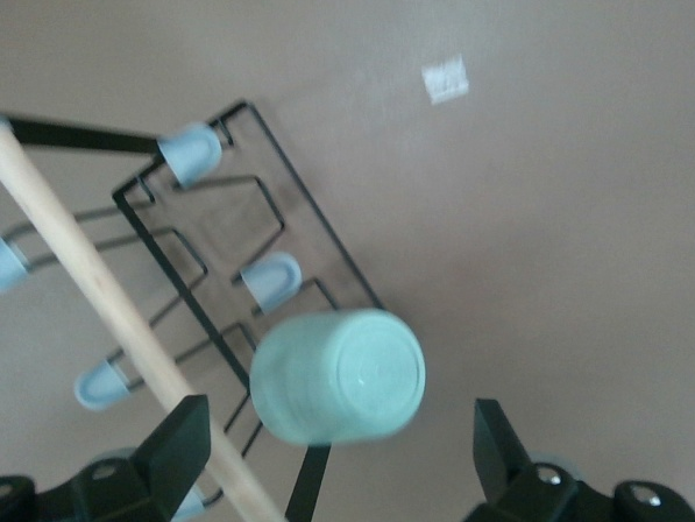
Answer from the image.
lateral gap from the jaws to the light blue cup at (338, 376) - 0.6 cm to the left
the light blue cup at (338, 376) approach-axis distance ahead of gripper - 4.4 cm
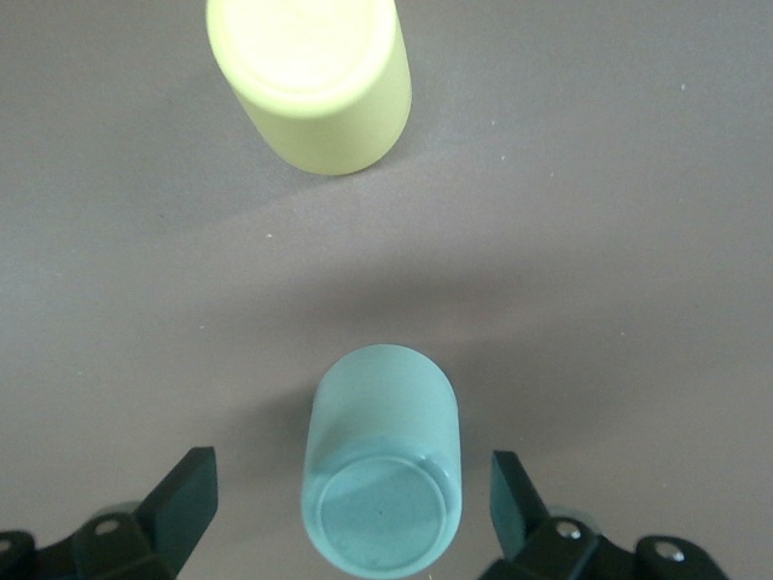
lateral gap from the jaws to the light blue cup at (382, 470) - 0.8 cm to the right
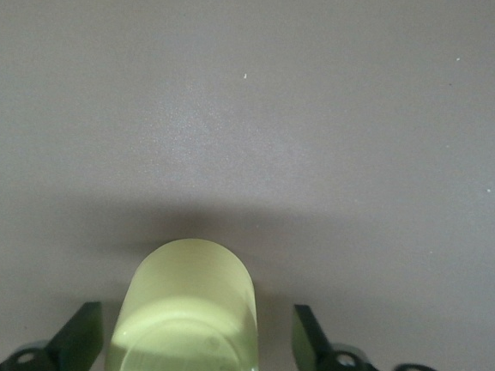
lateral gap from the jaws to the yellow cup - 0.3 cm to the left
